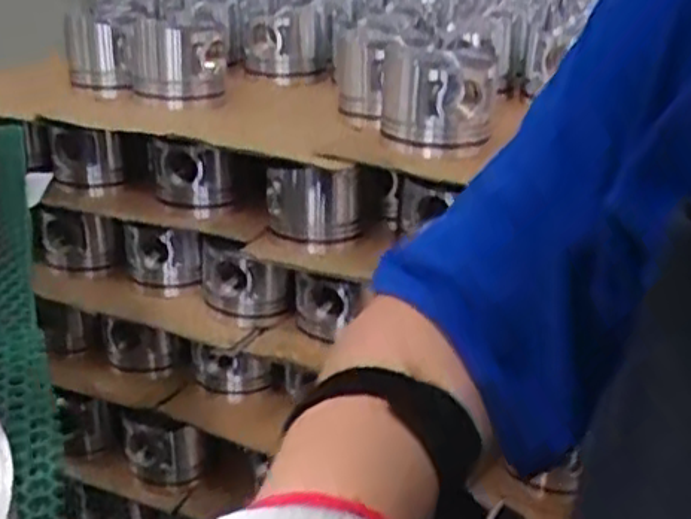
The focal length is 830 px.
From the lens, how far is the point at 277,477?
281 mm

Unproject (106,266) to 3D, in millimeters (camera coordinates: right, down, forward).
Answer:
(-299, 8, 1023)

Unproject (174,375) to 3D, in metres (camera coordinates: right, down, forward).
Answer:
(-0.211, 0.143, 1.019)

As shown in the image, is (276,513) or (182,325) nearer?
(276,513)

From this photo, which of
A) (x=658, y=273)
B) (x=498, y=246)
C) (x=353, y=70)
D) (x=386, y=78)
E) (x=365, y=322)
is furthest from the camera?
(x=353, y=70)

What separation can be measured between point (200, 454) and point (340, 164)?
40.0cm

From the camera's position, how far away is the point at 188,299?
3.208 ft

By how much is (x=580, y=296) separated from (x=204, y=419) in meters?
0.738

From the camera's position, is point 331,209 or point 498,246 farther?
point 331,209

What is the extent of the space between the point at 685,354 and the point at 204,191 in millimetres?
733

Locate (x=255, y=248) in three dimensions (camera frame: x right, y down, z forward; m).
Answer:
(-0.095, -0.012, 0.870)

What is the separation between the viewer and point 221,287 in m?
0.918

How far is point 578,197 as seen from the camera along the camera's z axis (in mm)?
277

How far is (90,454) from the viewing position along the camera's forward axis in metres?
1.013

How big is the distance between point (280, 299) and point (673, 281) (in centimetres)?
68.2

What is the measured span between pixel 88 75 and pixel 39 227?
203 millimetres

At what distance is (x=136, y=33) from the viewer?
951mm

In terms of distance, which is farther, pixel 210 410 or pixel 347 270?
pixel 210 410

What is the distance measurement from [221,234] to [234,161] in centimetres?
8.4

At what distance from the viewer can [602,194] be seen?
27.0 cm

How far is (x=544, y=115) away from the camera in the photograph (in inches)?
11.86

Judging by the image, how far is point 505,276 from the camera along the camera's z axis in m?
0.296

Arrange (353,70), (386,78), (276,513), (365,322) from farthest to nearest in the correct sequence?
(353,70), (386,78), (365,322), (276,513)
